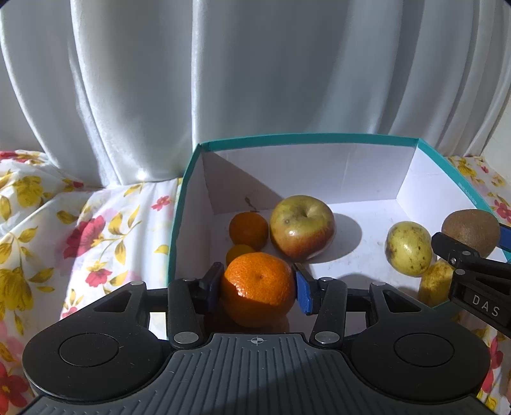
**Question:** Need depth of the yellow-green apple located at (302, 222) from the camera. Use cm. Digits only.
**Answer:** 22.3

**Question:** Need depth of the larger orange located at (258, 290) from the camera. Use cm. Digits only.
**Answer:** 11.5

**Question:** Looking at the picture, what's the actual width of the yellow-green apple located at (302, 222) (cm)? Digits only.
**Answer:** 6.6

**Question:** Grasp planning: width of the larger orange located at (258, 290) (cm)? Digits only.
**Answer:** 4.0

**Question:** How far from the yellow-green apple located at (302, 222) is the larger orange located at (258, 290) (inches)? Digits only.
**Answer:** 4.7

